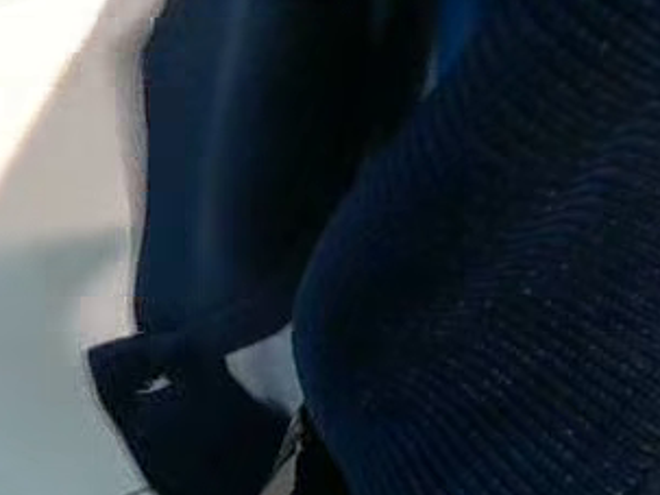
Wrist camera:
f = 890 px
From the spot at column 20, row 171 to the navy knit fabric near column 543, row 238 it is 33 inches.
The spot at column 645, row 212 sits 2 inches from the camera.
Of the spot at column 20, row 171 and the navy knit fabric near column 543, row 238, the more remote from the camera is the spot at column 20, row 171.
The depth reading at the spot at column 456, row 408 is 2 inches.
